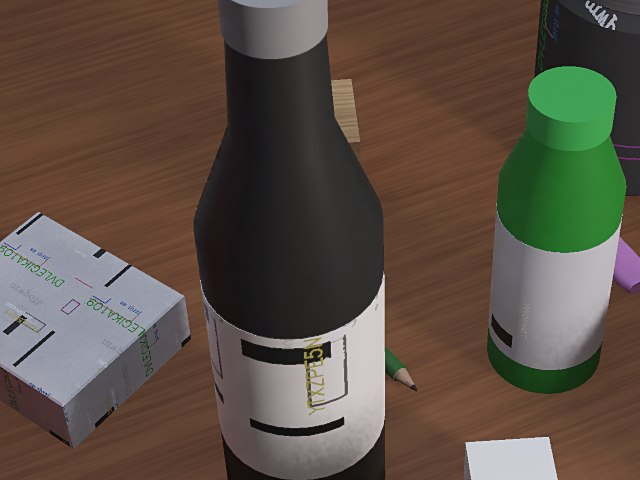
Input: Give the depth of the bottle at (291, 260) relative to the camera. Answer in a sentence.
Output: The bottle at (291, 260) is at a depth of 43.8cm.
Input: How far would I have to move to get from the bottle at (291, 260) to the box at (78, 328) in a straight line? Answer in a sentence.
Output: From the bottle at (291, 260) to the box at (78, 328) it is 17.0cm.
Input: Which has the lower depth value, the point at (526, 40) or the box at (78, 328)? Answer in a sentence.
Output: For the point at (526, 40) versus the box at (78, 328), closer to the camera is the box at (78, 328).
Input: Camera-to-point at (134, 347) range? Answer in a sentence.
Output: The z-distance from the camera to the point at (134, 347) is 57.8cm.
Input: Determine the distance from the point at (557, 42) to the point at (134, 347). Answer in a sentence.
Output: In the real scene, the point at (557, 42) and the point at (134, 347) are separated by 21.9cm, point to point.
